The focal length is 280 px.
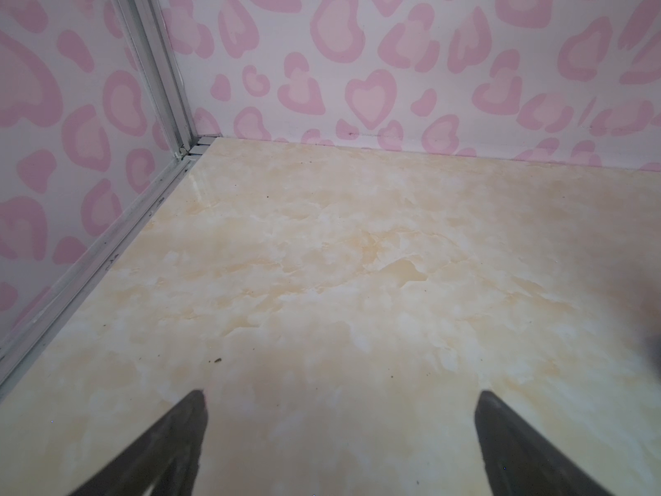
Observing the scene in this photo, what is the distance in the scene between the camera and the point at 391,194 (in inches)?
13.30

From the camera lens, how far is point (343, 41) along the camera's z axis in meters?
0.361

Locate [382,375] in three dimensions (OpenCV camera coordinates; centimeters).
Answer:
(3.7, 8.3, 19.4)

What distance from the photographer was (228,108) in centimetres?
43.4

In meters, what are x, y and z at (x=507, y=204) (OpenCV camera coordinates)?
(0.214, -0.049, 0.327)

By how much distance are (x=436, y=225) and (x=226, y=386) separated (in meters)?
0.242

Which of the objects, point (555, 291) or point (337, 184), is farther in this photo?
point (337, 184)

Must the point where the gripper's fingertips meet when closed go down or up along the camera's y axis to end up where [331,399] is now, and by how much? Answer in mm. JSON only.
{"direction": "down", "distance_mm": 43}

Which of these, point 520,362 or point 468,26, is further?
point 468,26

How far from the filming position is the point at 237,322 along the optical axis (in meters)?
0.220

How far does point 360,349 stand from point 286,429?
0.069 m

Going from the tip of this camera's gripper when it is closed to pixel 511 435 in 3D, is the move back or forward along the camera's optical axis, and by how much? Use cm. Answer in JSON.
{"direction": "back", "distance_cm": 2.2}

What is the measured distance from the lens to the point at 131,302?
231mm

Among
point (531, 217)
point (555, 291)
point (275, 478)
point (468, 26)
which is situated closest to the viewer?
point (275, 478)

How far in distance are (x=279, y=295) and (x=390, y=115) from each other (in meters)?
0.314

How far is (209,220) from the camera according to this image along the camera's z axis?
0.299 m

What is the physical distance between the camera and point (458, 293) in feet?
0.788

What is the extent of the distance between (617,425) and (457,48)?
390 millimetres

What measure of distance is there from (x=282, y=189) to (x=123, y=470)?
29.7 cm

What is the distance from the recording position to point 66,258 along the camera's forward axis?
0.995 ft

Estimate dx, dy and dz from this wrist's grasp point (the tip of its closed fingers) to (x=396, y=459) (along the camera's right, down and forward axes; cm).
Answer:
(3.7, 6.5, 6.7)

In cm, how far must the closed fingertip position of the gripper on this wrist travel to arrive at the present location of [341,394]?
9.9

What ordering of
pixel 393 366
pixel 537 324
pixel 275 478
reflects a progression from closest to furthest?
pixel 275 478 < pixel 393 366 < pixel 537 324

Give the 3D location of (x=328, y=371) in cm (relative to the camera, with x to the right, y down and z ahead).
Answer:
(-0.1, 8.1, 19.5)

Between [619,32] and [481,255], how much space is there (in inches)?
12.78

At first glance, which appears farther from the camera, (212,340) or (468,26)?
(468,26)

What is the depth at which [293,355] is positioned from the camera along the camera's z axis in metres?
0.202
